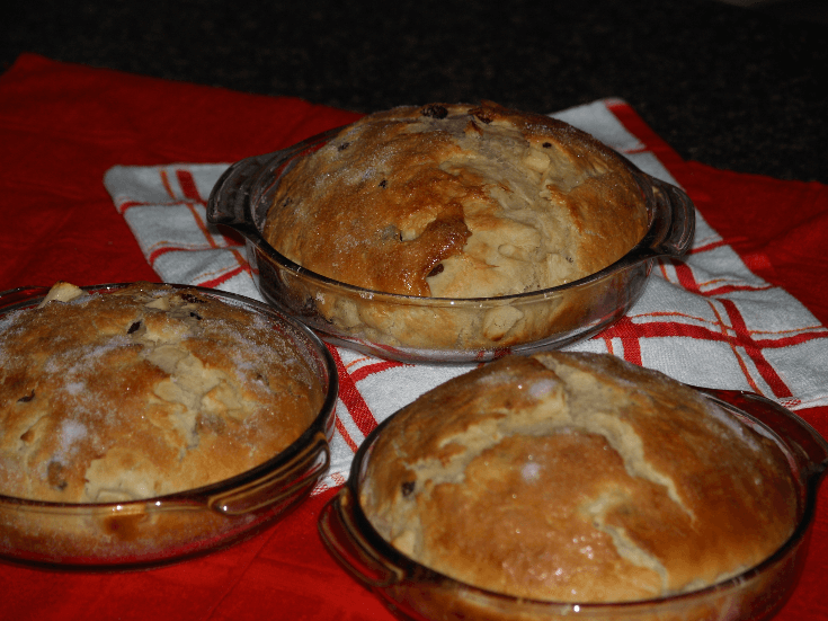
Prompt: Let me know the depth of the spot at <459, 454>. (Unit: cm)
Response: 59.7 cm.

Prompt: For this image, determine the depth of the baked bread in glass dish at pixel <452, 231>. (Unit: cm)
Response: 71.8 cm.

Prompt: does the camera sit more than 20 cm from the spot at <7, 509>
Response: Yes.

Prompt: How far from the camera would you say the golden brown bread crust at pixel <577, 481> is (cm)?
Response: 57.7 cm.

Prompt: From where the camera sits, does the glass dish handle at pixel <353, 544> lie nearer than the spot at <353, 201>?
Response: Yes.

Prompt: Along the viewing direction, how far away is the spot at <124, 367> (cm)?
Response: 64.9 cm.

